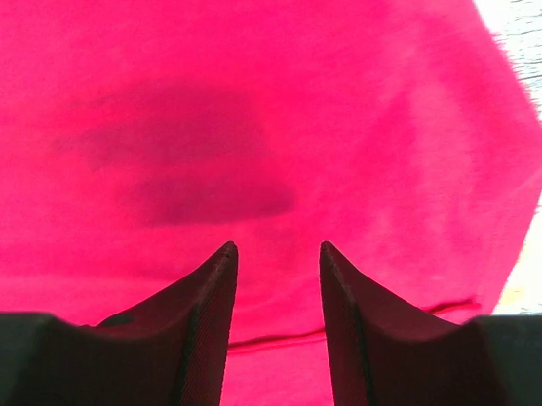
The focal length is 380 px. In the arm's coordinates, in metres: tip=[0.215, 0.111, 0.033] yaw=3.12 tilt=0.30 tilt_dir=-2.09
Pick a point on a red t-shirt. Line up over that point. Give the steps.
Red t-shirt: at (167, 112)
Where the gripper would land: (270, 214)
Error right in the image ≈ -0.036 m
Error up in the image ≈ 0.049 m
Image right, in the arm's axes = (cos(yaw), sin(yaw)) = (cos(3.12), sin(3.12)) = (-1.000, 0.022)
Image up, in the arm's axes = (-sin(yaw), cos(yaw)) = (-0.022, -1.000)
Move = error right × image right + error up × image up = -0.036 × (-1.000, 0.022) + 0.049 × (-0.022, -1.000) = (0.035, -0.050) m
Target = tip + move = (0.215, 0.111) + (0.035, -0.050) = (0.250, 0.061) m
Distance to move = √(0.035² + (-0.050)²) = 0.061 m
Lined up before the move (within 0.02 m)? 0.061 ≥ 0.02, so no
